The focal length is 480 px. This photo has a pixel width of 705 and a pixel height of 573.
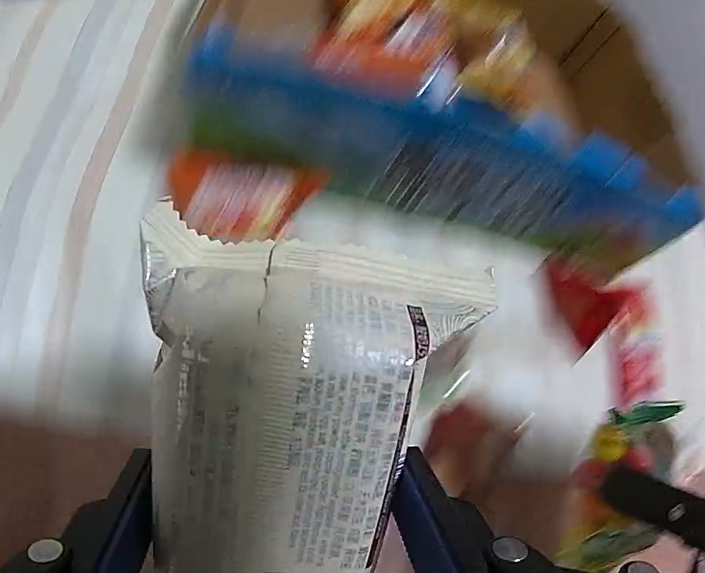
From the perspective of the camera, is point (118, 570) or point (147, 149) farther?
point (147, 149)

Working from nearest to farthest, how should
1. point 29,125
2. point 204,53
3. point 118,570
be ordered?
point 118,570 < point 204,53 < point 29,125

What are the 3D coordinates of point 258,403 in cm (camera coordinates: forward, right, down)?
(8.7, -1.8, 2.2)

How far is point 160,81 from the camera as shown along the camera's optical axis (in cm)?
33.5

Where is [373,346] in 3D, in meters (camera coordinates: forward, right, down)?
(0.091, 0.004, 0.011)

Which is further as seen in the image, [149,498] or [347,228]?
[347,228]

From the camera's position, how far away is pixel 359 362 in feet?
0.295

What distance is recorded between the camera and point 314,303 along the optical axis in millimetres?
93

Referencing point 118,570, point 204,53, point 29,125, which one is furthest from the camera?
point 29,125

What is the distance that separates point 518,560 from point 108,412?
0.815 ft

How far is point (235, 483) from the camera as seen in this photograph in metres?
0.087

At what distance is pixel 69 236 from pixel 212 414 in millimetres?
245

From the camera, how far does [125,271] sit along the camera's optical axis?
10.73 inches

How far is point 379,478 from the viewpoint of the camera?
3.65 inches

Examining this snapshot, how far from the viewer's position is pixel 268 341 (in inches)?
3.46

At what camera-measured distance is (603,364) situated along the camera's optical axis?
1.233 ft

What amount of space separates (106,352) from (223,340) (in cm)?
21.2

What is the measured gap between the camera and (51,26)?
0.301 meters

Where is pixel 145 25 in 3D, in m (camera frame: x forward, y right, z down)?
(0.341, -0.166, -0.230)

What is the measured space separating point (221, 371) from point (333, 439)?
2.5 centimetres

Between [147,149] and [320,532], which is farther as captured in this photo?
[147,149]

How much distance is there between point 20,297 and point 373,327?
25.2cm

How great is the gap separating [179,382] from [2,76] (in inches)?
13.88
